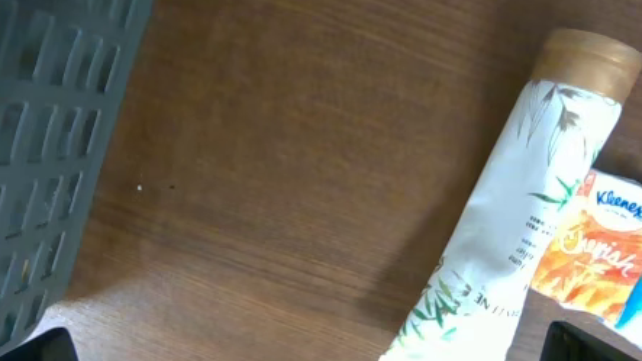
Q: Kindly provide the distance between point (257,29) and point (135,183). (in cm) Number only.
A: 13
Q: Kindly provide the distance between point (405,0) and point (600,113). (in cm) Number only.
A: 13
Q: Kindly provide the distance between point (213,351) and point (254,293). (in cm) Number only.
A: 5
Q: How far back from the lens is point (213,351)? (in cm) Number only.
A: 31
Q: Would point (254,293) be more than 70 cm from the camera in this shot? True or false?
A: False.
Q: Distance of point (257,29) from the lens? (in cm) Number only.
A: 30
